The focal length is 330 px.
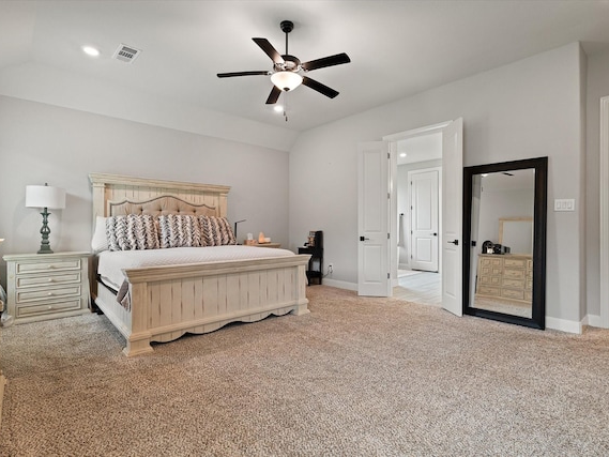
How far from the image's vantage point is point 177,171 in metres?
5.03

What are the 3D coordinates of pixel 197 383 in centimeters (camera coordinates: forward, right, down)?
(217, -70, 102)

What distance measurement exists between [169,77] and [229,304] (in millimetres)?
2768

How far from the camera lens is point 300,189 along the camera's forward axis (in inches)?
243

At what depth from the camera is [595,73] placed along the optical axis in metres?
3.30

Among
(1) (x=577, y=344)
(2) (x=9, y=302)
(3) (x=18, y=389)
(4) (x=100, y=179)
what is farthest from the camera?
(4) (x=100, y=179)

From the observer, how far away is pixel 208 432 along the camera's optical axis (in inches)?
65.2

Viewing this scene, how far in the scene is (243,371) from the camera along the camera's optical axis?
2.34 meters

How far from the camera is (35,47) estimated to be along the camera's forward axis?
130 inches

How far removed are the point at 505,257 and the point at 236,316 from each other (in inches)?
118

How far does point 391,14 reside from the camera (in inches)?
106

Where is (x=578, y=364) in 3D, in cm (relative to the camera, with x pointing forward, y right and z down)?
(240, 204, 101)

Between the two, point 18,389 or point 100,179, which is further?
point 100,179

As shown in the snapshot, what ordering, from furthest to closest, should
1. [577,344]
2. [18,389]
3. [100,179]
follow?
[100,179], [577,344], [18,389]

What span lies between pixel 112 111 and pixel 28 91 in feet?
2.80

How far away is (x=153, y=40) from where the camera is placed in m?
3.13

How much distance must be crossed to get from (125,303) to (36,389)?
31.5 inches

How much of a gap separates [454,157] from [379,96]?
4.56ft

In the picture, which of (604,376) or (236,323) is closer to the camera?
(604,376)

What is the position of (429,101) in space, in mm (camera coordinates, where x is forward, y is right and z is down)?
(4286, 1654, -1678)

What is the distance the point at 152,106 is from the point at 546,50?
474 cm

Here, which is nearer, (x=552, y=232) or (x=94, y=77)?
(x=552, y=232)

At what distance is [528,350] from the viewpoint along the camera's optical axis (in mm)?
2690
